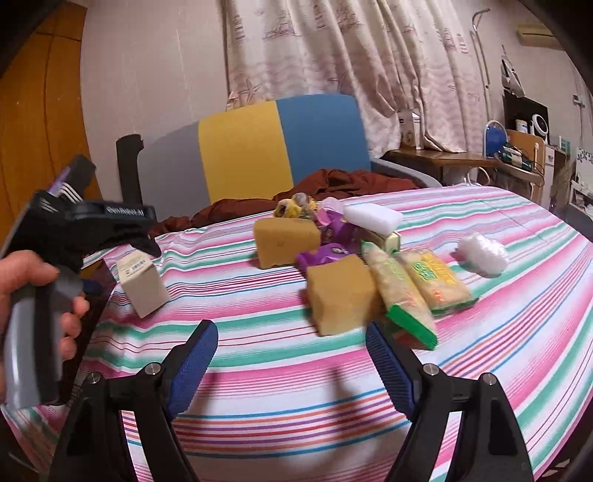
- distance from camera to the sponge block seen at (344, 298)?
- ~17.4 centimetres
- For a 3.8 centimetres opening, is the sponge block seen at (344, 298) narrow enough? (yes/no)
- no
